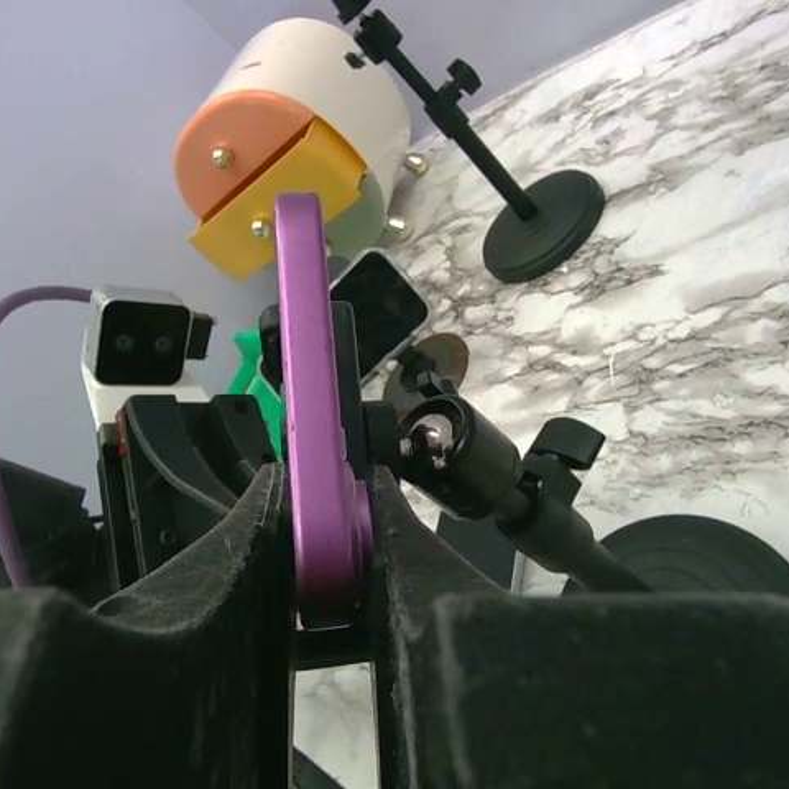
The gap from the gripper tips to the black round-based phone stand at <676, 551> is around 0.225 m.
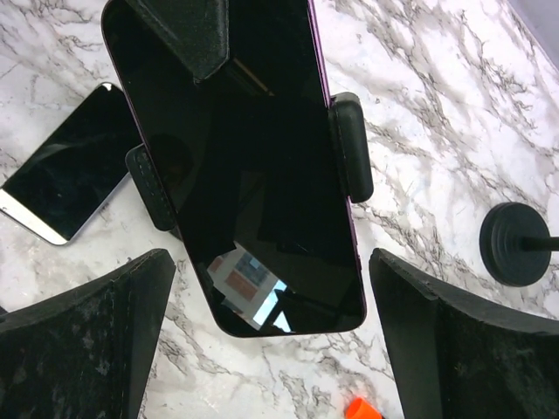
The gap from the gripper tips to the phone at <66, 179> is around 0.240 m.
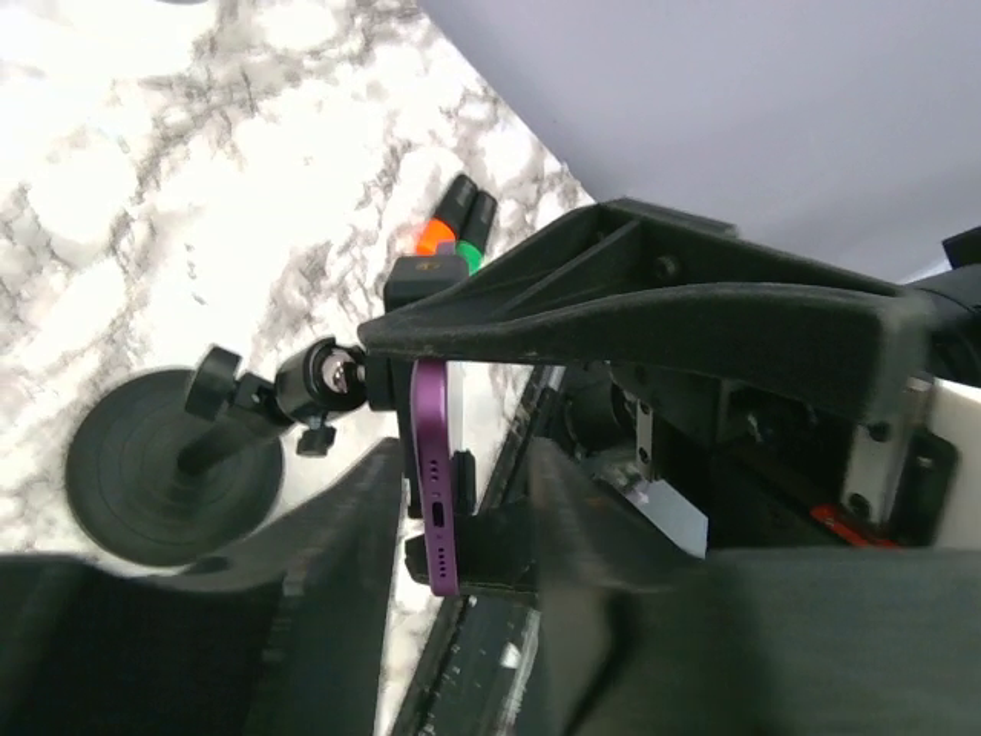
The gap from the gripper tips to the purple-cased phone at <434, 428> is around 0.012 m.
